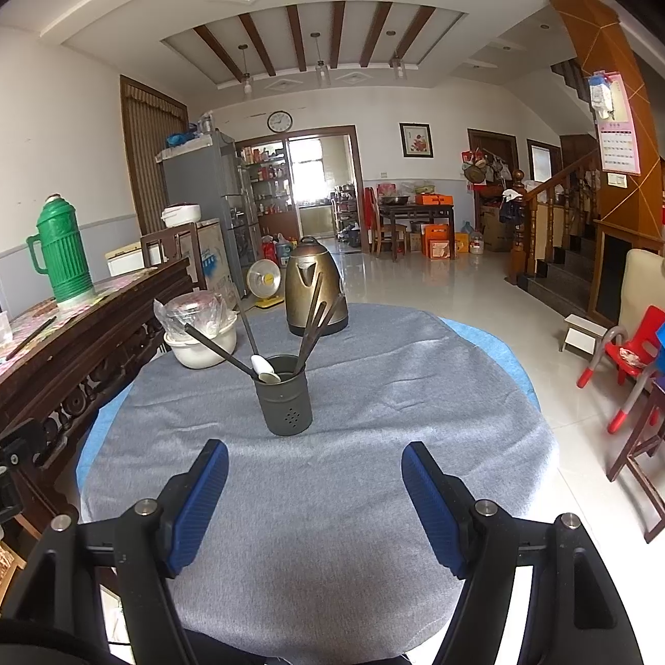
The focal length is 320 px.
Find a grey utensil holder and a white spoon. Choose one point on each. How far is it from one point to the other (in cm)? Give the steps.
Grey utensil holder: at (284, 402), depth ≈ 45.0 cm
White spoon: at (261, 366), depth ≈ 43.9 cm
Gap in the image plane ≈ 6.2 cm
Depth gap = 45.0 - 43.9 = 1.1 cm
Total distance = √(gap in the image plane² + depth gap²) = √(6.2² + 1.1²) = 6.3 cm
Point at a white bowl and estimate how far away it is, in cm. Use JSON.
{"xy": [176, 216], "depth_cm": 218.7}
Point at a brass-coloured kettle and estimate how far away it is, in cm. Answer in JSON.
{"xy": [310, 259], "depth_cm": 71.3}
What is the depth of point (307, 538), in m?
0.32
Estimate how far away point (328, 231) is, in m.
4.92
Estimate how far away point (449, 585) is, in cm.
23.7
